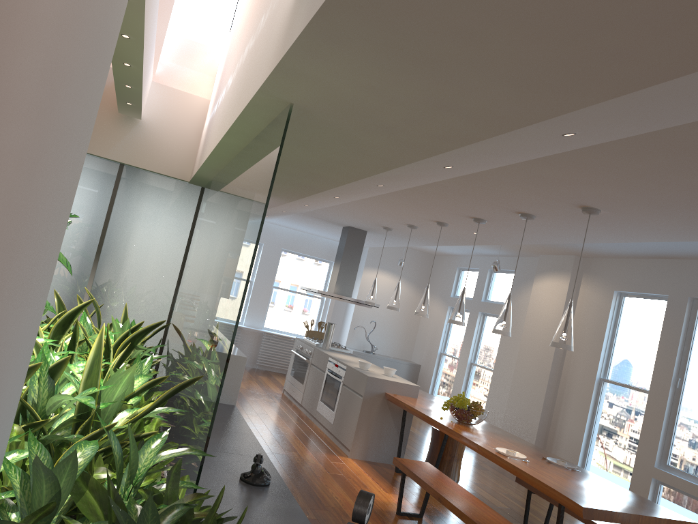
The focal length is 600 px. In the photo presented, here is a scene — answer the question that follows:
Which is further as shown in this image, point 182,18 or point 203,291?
point 182,18

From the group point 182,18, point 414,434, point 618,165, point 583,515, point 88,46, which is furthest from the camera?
point 414,434

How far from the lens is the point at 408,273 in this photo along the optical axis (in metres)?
11.0

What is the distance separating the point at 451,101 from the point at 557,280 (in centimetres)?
599

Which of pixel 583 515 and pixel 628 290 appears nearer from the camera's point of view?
pixel 583 515

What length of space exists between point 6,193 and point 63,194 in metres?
0.15

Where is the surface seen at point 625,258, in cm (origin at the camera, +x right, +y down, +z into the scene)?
(310, -4, 677)

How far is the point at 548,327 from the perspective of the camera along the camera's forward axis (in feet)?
24.7

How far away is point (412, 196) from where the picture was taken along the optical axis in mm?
5233

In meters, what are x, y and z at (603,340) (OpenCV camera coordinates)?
(2.87, 0.88, 6.80)

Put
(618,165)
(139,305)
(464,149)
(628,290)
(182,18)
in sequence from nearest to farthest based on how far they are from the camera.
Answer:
(464,149) < (618,165) < (139,305) < (628,290) < (182,18)

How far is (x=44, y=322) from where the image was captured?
5164mm

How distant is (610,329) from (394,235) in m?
2.94

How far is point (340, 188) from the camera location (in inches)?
173

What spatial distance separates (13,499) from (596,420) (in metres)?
6.14

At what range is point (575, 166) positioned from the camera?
131 inches

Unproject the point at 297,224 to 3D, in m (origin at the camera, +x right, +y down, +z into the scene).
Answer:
(-0.82, -0.60, 9.67)

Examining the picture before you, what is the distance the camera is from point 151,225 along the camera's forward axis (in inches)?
228

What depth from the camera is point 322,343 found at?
7.92 meters

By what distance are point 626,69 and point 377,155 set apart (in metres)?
1.61

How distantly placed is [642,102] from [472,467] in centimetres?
581

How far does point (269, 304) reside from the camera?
10772 millimetres

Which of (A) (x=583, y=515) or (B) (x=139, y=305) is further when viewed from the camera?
(B) (x=139, y=305)
